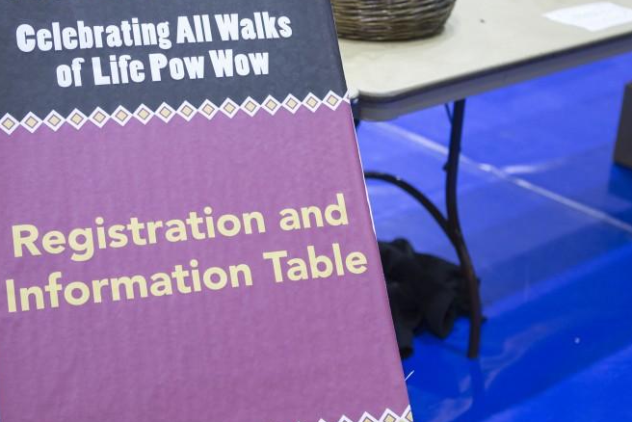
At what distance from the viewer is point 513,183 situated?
3.07 meters

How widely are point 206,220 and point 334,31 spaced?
0.31 m

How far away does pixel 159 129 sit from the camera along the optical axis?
1.19m

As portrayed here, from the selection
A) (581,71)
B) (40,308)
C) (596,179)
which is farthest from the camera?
(581,71)

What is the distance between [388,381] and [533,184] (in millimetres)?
1993

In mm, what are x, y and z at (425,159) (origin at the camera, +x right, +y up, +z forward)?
(358, 169, 3187)

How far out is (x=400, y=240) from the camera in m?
2.55

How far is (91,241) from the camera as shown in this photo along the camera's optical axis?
113 cm

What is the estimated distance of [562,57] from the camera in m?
1.92

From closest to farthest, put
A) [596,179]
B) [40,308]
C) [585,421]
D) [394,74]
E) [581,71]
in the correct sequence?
[40,308] < [394,74] < [585,421] < [596,179] < [581,71]

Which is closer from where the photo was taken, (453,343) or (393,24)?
(393,24)

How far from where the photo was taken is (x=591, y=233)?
2806 millimetres

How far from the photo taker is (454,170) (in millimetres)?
2340

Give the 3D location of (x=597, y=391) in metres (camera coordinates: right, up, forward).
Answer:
(0.62, -0.40, 2.17)

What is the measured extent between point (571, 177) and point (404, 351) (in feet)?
3.80

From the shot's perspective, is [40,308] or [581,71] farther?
[581,71]

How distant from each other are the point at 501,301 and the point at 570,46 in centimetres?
81

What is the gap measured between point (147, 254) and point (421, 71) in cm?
75

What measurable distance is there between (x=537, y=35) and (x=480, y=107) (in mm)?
1700

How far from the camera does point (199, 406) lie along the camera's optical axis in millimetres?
1134

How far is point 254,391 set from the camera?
115 centimetres

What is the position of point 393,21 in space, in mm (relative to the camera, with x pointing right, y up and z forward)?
(146, 356, 1819)

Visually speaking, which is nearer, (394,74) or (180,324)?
(180,324)
